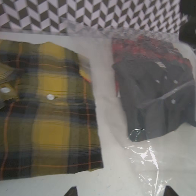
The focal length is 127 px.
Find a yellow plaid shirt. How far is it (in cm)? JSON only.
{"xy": [20, 113], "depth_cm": 25.1}
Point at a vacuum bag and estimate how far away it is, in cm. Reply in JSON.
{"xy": [177, 172], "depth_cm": 33.4}
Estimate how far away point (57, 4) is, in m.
0.358
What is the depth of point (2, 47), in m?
0.289
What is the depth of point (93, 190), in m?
0.258
